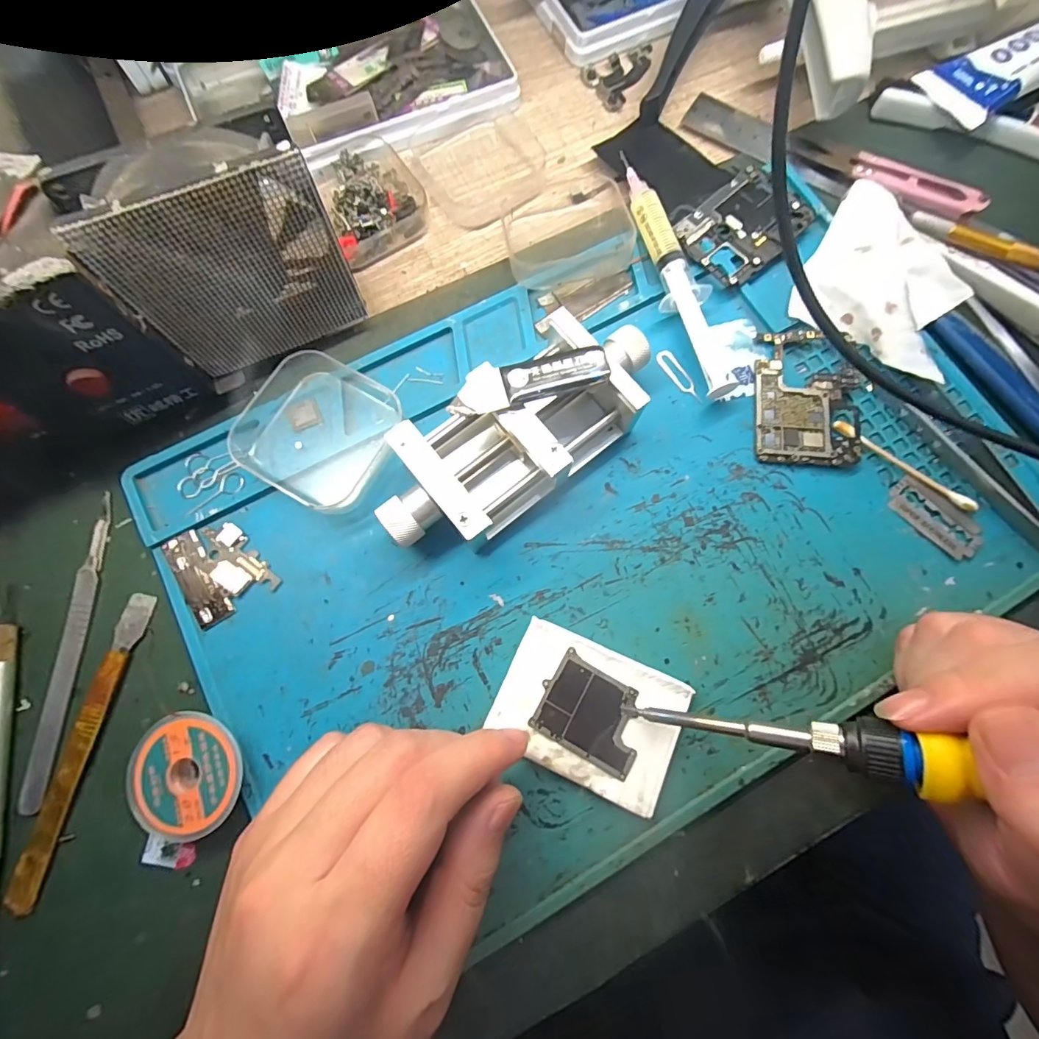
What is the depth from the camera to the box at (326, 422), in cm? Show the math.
Edges: (256, 392), (376, 472)
True span parallel to the image plane ≈ 6.7 cm
Span in pixels = sqrt((376 - 256)^2 + (472 - 392)^2) = 144 px
Focal length ≈ 460 px
Depth = focal length * true span / span in pixels = 460 * 6.7 / 144 = 21.4 cm
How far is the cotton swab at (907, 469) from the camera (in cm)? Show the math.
Edges: (833, 422), (977, 511)
True span parallel to the image plane ≈ 7.8 cm
Span in pixels = sqrt((977 - 833)^2 + (511 - 422)^2) = 169 px
Depth = focal length * true span / span in pixels = 460 * 7.8 / 169 = 21.2 cm
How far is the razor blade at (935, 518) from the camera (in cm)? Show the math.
Edges: (893, 485), (978, 550)
True span parallel to the image plane ≈ 4.8 cm
Span in pixels = sqrt((978 - 893)^2 + (550 - 485)^2) = 107 px
Depth = focal length * true span / span in pixels = 460 * 4.8 / 107 = 20.6 cm
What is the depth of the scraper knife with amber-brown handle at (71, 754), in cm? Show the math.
Edges: (142, 594), (12, 914)
True span parallel to the image plane ≈ 14.0 cm
Span in pixels = sqrt((142 - 12)^2 + (914 - 594)^2) = 345 px
Depth = focal length * true span / span in pixels = 460 * 14.0 / 345 = 18.7 cm
